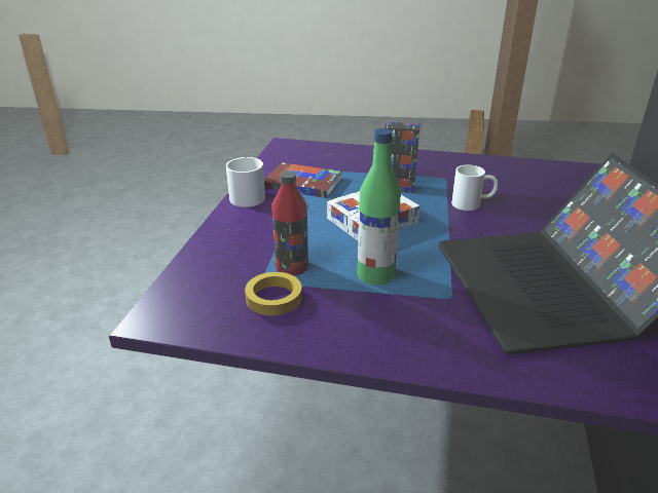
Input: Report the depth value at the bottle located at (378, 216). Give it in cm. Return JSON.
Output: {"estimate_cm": 103.6}
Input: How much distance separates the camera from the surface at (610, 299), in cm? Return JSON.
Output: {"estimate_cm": 104.5}
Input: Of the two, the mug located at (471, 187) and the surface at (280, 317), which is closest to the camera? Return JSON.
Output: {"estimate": "surface at (280, 317)"}
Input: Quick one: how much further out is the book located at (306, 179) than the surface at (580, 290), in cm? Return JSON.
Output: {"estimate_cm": 39.8}
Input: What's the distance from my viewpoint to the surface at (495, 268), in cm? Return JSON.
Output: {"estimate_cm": 114.4}
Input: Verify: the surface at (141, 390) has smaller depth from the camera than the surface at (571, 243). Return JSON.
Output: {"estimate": false}
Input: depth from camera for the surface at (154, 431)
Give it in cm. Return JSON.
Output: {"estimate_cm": 172.8}
